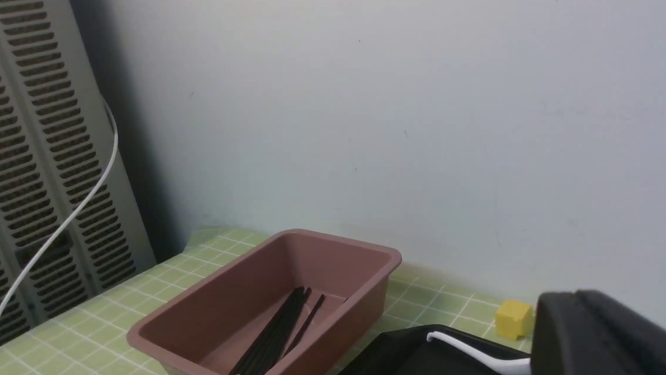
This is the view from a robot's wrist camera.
The 3D distance between pixel column 229, row 291 and pixel column 252, row 112 comes to 30.9 centimetres.
The real-world distance between pixel column 259, row 127 and pixel column 44, row 292 is approximately 52.3 centimetres.
In this photo, of pixel column 304, row 352 and pixel column 252, row 112, the more distant one is pixel column 252, row 112.
Looking at pixel column 44, row 292 and pixel column 229, row 291, the one further back is pixel column 44, row 292.
Pixel column 132, row 261 lies at a distance from pixel column 434, row 173 of about 75.3 centimetres.
Judging by eye, pixel column 132, row 261 is 116.6 centimetres from the camera.
